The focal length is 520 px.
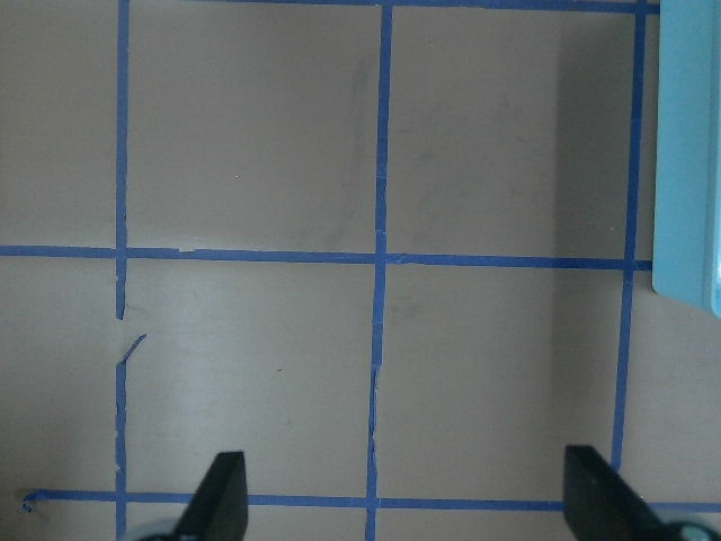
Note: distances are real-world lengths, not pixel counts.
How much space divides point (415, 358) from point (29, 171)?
406mm

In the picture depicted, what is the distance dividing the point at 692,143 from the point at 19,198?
0.601 m

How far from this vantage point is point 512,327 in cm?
50.5

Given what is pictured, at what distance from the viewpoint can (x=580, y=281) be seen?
19.80 inches

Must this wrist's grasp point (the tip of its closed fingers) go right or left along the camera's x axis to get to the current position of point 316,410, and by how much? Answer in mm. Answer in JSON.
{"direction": "left", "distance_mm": 57}

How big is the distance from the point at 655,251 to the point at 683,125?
0.383 ft

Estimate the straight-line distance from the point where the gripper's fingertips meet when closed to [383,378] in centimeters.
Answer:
35.1

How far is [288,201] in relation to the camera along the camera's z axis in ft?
1.627

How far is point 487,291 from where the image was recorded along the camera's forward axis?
503mm

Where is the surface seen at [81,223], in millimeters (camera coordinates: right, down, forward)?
(-266, -44, 496)

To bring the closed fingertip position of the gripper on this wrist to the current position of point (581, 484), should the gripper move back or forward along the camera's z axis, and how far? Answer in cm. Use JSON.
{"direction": "back", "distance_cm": 2.7}

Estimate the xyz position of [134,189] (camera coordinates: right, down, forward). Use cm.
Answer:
(-21.5, -7.6, 49.4)

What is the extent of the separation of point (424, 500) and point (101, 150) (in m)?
0.457

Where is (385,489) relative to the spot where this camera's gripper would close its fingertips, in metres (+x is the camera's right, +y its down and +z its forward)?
(0.011, 0.158, 0.355)

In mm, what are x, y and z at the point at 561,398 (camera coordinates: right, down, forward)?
(193, 124, 510)

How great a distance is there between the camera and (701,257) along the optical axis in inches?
16.48

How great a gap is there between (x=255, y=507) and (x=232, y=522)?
42.7 centimetres

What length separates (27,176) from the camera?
49.2cm

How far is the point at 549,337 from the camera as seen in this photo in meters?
0.506

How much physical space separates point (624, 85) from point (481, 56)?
138mm

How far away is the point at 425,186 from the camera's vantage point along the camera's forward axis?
496 mm

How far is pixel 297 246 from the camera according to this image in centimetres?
49.9
